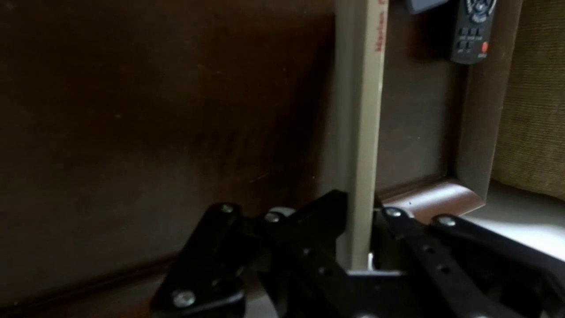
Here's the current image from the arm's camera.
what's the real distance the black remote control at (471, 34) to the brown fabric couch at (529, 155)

Around 0.31 metres, point to point.

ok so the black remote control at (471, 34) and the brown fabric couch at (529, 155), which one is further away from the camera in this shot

The brown fabric couch lies farther out.

